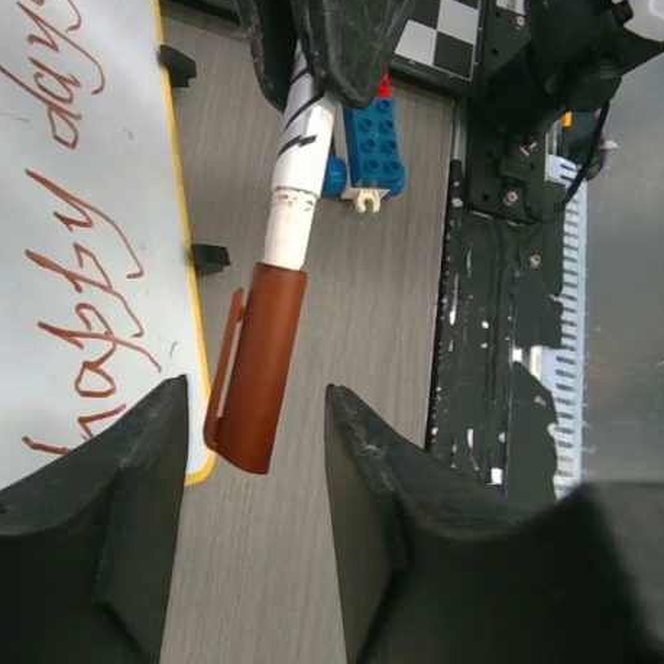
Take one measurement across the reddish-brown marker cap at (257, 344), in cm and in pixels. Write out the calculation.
True size ≈ 3.8 cm
Endpoints: (233, 463), (274, 267)
Size in pixels = √((274 - 233)² + (463 - 267)²) = 200 px
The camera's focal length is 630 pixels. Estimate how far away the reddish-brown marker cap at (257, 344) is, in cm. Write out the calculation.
Distance = focal length × true size / size in pixels = 630 × 3.8 / 200 = 12.0 cm
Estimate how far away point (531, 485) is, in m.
0.464
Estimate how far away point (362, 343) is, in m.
0.457
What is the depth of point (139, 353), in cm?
34.6
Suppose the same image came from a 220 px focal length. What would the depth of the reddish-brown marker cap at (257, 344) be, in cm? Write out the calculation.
Distance = focal length × true size / size in pixels = 220 × 3.8 / 200 = 4.2 cm
